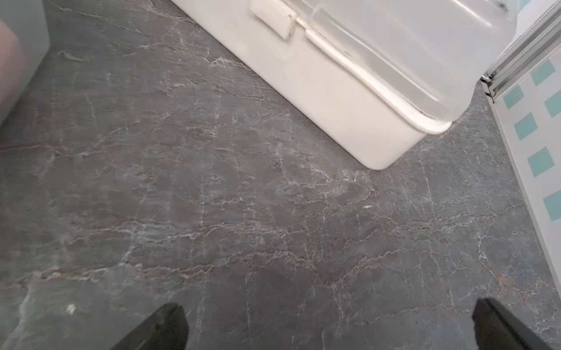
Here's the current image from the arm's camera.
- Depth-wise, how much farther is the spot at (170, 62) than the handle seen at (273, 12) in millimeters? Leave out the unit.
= 40
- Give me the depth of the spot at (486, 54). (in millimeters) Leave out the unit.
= 145
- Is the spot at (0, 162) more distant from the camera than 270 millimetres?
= nope
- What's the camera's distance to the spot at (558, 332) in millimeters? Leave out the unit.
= 221
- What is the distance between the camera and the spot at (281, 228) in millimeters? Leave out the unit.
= 196
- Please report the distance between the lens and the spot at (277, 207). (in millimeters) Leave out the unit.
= 202
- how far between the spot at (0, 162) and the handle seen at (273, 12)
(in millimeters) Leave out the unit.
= 164
